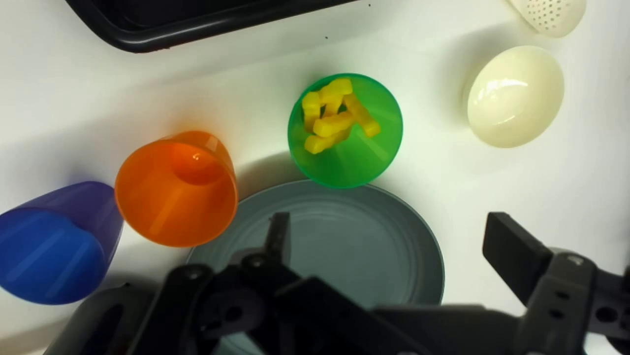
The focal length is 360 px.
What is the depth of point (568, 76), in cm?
32.4
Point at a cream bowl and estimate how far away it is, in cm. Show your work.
Position in the image: (514, 99)
Opposite edges: (484, 66), (546, 128)
Size in the image = √((546 − 484)² + (128 − 66)²) = 88 px
True size ≈ 7.6 cm
Distance from the camera = focal length × true size / size in the image = 360 × 7.6 / 88 = 31.1 cm
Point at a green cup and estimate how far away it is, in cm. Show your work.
Position in the image: (374, 158)
Opposite edges: (345, 73), (345, 188)
Size in the image = 188 − 73 = 115 px
True size ≈ 7.9 cm
Distance from the camera = focal length × true size / size in the image = 360 × 7.9 / 115 = 24.7 cm
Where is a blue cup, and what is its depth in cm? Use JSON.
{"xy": [49, 251], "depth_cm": 29.3}
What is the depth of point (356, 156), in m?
0.280
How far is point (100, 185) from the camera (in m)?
0.302
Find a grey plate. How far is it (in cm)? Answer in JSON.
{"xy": [364, 246], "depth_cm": 37.1}
